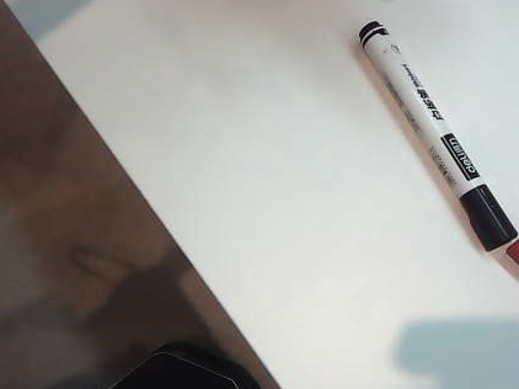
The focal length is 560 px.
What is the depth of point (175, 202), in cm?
35.2
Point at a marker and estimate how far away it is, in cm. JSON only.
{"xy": [488, 220], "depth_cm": 28.5}
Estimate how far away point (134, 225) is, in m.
1.286
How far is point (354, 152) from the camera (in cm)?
32.4
